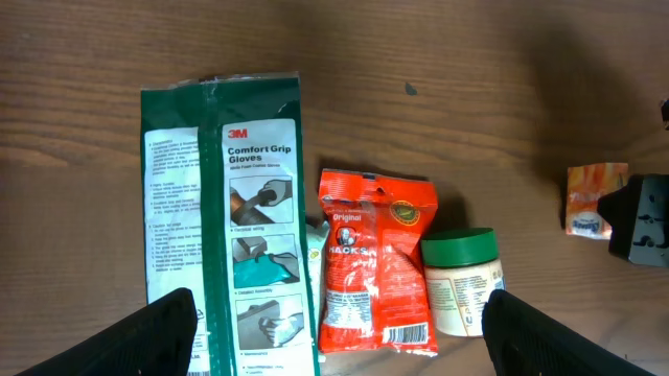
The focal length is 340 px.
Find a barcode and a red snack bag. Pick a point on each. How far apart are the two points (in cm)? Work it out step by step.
Barcode: at (412, 333), depth: about 29.8 cm
Red snack bag: at (379, 208), depth: about 30.2 cm
Difference in the image plane: about 11.4 cm
Depth difference = 30.2 - 29.8 = 0.4 cm
Distance = sqrt(difference in the image plane^2 + depth difference^2) = sqrt(11.4^2 + 0.4^2) = 11.4 cm
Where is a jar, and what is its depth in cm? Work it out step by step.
Pixel: (461, 254)
Edge pixels: (428, 288), (502, 278)
Size in the image = sqrt((502 - 428)^2 + (288 - 278)^2) = 75 px
Physical size: about 6.2 cm
Depth = focal length * physical size / size in the image = 340 * 6.2 / 75 = 28.1 cm
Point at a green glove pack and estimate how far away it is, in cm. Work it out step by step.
Pixel: (222, 124)
Edge pixels: (145, 235), (303, 223)
Size in the image = sqrt((303 - 145)^2 + (235 - 223)^2) = 158 px
Physical size: about 12.9 cm
Depth = focal length * physical size / size in the image = 340 * 12.9 / 158 = 27.8 cm
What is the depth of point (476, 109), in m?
0.366
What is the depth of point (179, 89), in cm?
29.5
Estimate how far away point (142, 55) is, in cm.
29.9
